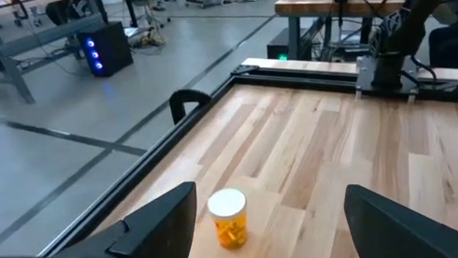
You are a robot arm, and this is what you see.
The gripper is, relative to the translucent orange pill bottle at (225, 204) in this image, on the right.
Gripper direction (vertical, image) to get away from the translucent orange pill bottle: up.
